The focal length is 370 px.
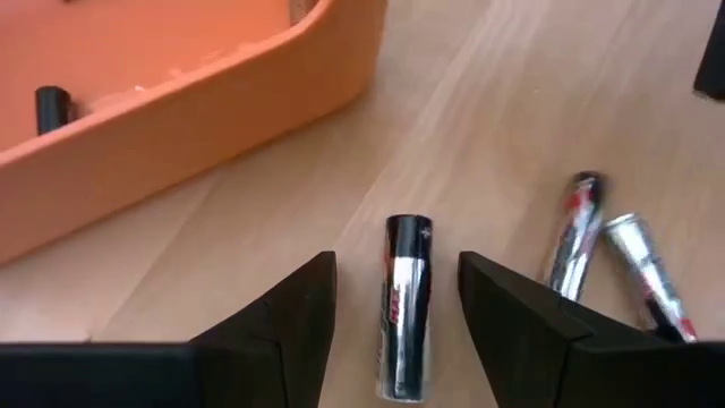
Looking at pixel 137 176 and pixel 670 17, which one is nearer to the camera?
pixel 137 176

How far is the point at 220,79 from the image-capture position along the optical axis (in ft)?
0.28

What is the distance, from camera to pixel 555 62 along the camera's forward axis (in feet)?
0.45

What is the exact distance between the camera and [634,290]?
0.11 meters

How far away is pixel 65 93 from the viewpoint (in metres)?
0.14

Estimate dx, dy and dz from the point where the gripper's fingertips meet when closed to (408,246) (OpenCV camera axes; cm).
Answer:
(0.3, -0.8, 0.0)

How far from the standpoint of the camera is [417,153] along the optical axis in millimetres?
130

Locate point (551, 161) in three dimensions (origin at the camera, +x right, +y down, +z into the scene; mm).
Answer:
(64, -16, 125)

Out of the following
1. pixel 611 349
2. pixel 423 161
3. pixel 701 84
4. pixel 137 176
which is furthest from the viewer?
pixel 423 161

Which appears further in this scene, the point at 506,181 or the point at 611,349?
the point at 506,181

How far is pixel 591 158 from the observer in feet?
0.41

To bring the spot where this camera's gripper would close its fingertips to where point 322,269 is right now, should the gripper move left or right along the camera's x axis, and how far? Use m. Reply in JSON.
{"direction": "left", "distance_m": 0.021}

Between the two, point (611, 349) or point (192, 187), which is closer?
point (611, 349)

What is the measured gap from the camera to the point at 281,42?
82 mm

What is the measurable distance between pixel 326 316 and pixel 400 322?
0.97 inches

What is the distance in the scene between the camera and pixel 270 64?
0.284 ft

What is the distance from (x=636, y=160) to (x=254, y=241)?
0.435ft

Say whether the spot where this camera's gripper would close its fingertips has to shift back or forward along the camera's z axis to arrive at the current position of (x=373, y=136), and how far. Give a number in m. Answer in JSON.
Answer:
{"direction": "forward", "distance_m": 0.024}

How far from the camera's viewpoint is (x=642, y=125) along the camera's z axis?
12.7 centimetres

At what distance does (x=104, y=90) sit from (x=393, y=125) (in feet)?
0.38

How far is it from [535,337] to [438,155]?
7.5 centimetres

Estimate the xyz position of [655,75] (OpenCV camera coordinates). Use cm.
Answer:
(10.6, -4.8, 13.2)

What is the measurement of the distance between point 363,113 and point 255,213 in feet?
0.17

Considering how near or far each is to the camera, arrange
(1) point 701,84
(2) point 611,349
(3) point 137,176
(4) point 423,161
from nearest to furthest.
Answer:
1. (2) point 611,349
2. (1) point 701,84
3. (3) point 137,176
4. (4) point 423,161

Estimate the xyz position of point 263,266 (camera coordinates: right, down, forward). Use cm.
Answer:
(-3.4, 1.9, 12.2)

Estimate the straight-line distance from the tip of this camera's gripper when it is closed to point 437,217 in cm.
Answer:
2.5

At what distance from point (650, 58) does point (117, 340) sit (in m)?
0.21
